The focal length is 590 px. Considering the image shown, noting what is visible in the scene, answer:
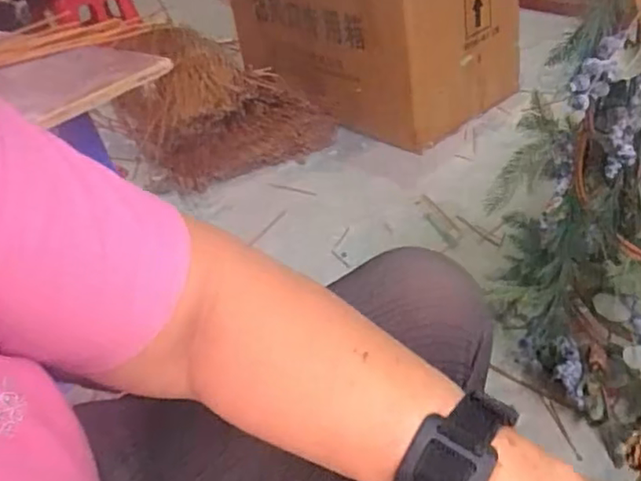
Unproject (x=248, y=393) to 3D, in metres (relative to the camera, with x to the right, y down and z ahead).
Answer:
(-0.030, 0.068, 0.288)

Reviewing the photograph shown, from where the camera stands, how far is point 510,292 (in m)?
0.72

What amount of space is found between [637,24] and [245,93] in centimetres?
99.1

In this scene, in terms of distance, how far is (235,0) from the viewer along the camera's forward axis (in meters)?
1.61

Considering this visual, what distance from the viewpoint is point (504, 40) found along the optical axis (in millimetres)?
1342

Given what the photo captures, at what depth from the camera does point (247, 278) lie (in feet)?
0.94

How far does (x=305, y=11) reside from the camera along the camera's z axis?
1349 mm

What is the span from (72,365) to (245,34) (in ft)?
4.72

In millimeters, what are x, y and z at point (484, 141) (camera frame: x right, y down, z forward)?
(393, -238, 1344)

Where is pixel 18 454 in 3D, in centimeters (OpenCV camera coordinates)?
(-9.8, 7.0, 22.4)

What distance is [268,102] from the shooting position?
1.38 m

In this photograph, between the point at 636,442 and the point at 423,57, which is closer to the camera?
the point at 636,442

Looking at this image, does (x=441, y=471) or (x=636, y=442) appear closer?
(x=441, y=471)

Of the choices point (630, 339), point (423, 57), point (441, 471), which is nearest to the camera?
point (441, 471)

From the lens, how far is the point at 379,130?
55.15 inches

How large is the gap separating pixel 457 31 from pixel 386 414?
3.732 feet

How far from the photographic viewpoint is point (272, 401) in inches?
11.15

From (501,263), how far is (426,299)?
64.1 cm

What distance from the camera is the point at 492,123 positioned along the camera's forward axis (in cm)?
142.2

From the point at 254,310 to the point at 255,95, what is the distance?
1158mm

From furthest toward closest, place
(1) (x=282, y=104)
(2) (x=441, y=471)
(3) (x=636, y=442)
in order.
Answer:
(1) (x=282, y=104) → (3) (x=636, y=442) → (2) (x=441, y=471)

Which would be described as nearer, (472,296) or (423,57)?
(472,296)

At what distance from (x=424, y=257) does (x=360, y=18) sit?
0.95 meters
